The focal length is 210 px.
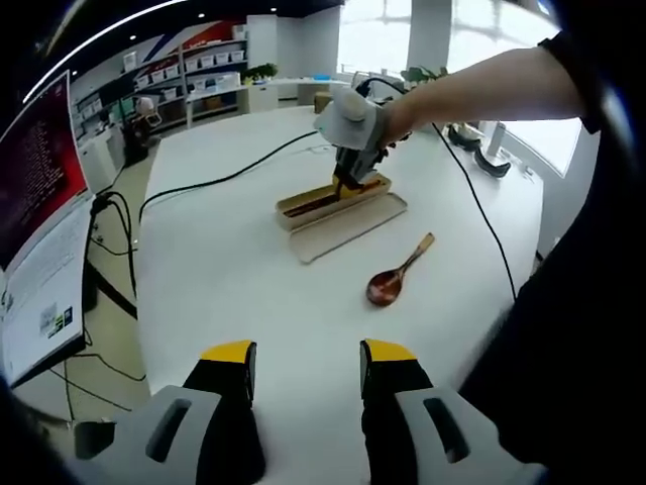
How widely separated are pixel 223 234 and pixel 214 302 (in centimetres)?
11.9

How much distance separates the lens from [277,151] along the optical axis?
1.583 ft

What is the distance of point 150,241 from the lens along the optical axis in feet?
0.985

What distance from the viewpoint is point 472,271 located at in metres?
0.285

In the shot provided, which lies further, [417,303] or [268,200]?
[268,200]

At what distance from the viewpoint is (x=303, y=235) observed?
1.049 ft

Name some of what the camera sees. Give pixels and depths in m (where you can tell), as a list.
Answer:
- spoon [397, 275]: 0.263 m
- case [314, 205]: 0.357 m
- monitor [35, 232]

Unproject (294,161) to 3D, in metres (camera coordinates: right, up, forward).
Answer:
(-0.050, 0.203, 0.492)

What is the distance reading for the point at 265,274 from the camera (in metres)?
0.273

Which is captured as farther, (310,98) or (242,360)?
(310,98)

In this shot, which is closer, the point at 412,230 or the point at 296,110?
the point at 412,230

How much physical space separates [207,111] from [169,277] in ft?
16.597

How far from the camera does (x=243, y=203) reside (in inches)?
14.66

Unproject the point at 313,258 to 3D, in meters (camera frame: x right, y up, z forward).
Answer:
(-0.002, -0.018, 0.293)

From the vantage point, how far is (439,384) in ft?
0.573

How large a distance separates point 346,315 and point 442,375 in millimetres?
144

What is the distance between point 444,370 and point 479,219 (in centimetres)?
36.5

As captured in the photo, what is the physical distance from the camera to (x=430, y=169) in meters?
0.524
